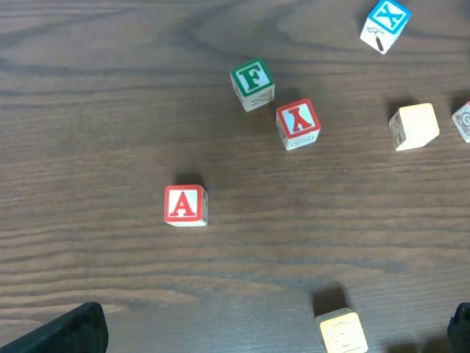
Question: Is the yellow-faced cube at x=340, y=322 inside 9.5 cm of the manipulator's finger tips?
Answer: no

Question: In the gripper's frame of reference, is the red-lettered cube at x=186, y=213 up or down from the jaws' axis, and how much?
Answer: down: 6.5 cm

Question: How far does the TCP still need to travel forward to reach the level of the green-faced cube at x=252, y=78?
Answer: 25.2 cm

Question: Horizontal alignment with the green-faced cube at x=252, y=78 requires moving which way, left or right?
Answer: left

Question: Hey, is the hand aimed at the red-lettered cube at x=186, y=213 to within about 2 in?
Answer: no

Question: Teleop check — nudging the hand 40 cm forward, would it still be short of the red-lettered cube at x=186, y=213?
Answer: no

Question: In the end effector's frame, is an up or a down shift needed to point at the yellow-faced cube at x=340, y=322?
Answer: down

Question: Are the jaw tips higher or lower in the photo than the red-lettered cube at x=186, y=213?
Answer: lower

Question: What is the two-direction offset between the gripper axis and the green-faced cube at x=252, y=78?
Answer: left: 1.9 cm, then up: 3.0 cm

